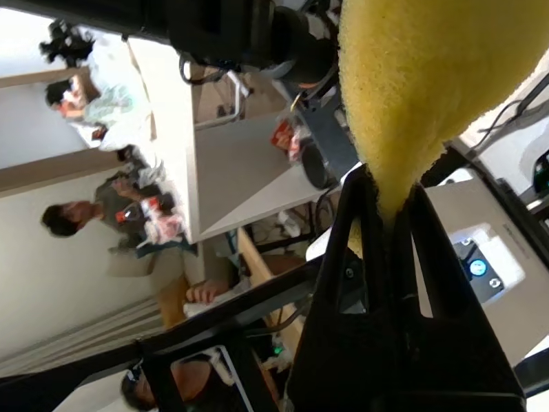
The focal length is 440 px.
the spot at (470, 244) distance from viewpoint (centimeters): 39
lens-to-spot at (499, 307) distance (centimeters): 36
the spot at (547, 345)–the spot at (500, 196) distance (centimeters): 16
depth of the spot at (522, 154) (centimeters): 104
